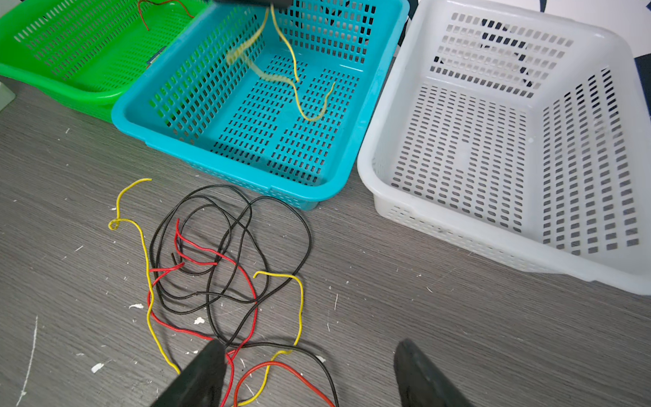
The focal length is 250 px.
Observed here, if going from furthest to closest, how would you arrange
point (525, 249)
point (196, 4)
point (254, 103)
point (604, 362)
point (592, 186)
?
point (196, 4) > point (254, 103) > point (592, 186) > point (604, 362) > point (525, 249)

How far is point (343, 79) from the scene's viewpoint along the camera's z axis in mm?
429

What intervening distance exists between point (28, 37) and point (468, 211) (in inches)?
26.12

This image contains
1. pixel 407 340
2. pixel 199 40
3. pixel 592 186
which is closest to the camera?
pixel 407 340

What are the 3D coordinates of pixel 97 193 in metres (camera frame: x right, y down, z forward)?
(-0.314, -0.013, 0.322)

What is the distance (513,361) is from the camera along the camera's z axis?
256 mm

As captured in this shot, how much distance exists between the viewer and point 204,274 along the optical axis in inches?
11.02

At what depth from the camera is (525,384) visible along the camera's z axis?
0.811ft

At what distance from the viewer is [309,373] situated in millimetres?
243

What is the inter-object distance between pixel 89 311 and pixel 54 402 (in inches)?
3.08

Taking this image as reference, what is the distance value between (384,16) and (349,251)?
1.095 ft

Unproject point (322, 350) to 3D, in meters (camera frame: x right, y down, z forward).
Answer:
(-0.004, 0.144, 0.253)

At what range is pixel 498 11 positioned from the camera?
1.188 feet

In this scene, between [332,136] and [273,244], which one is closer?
[273,244]

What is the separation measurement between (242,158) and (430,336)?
0.314m

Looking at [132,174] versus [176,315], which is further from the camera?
[132,174]

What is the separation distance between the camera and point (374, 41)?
0.407 metres

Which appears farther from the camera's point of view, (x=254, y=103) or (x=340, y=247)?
(x=254, y=103)

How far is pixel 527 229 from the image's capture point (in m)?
0.313

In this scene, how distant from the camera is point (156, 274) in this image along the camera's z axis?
278 millimetres

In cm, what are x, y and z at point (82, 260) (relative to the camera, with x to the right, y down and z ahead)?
(-29.6, 6.5, 28.2)

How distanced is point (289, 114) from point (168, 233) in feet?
0.770

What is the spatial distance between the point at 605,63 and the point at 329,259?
1.412 ft
